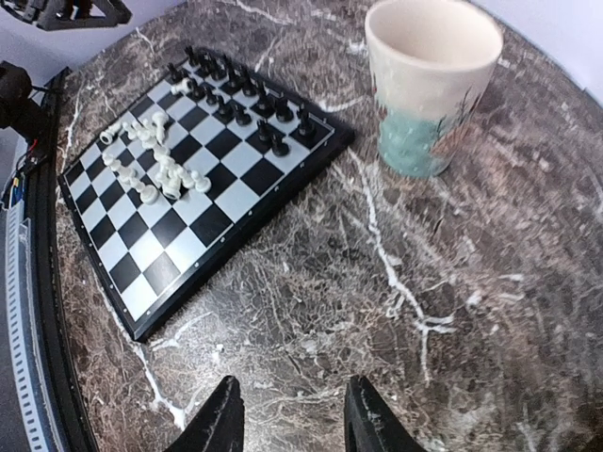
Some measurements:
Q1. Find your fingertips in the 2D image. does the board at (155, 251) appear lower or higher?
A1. In the 2D image, the board at (155, 251) appears higher than the fingertips.

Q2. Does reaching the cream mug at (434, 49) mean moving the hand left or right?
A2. From what I can see, right.

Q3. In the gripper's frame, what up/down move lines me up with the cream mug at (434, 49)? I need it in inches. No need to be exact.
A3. You'd move 5 in up.

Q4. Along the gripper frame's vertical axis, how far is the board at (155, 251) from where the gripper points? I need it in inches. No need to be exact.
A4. It's 2 in down in the gripper's frame.

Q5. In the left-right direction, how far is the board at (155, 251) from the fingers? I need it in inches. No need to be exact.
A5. Maybe 5 in left.

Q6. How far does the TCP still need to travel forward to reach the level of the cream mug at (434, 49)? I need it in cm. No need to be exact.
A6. 19 cm or so.

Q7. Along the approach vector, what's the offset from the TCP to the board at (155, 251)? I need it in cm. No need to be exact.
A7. 18 cm more.

